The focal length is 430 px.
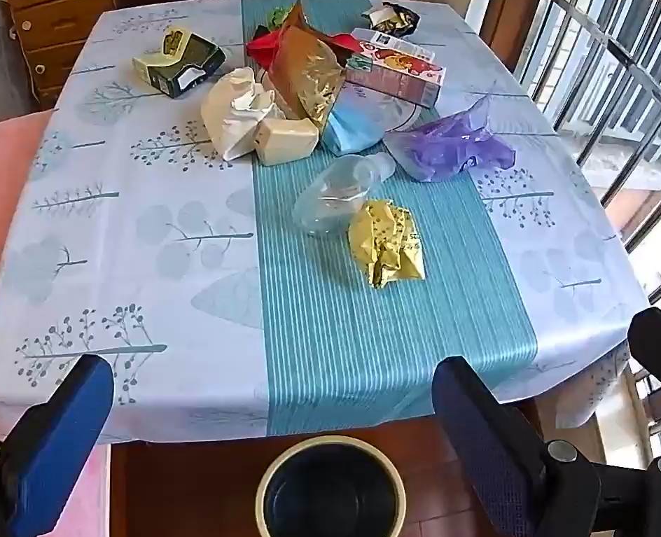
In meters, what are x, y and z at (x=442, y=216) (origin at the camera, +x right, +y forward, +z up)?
(0.095, 0.355, 0.043)

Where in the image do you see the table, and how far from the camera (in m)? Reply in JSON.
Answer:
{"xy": [127, 258], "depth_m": 0.299}

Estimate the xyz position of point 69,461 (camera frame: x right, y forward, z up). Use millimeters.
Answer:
(-58, 79, -46)

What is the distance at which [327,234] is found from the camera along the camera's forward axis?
1.088ft

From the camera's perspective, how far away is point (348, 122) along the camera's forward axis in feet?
1.282

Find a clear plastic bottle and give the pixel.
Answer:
(340,192)

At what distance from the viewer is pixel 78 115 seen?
39.2cm

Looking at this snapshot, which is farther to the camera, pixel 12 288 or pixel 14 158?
pixel 14 158

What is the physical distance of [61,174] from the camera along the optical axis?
0.343 meters

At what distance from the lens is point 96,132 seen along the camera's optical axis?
378mm

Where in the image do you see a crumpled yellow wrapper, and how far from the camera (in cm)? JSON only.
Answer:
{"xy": [387, 243], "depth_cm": 29.0}

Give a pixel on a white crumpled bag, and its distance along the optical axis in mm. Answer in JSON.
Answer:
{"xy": [236, 111], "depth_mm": 341}

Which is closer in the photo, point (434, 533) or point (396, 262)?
point (396, 262)

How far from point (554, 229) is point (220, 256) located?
0.972 ft

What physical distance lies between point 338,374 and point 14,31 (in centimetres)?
149.7

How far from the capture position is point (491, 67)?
1.710ft

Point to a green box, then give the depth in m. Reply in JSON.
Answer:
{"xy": [180, 58], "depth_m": 0.423}

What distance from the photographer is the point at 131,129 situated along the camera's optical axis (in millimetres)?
382

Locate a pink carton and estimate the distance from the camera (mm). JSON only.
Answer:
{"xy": [395, 71], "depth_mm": 430}

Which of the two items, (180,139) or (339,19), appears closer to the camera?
(180,139)

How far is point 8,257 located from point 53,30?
115.1 centimetres

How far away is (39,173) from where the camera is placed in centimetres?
34.2

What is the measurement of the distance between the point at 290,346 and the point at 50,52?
1.358 metres
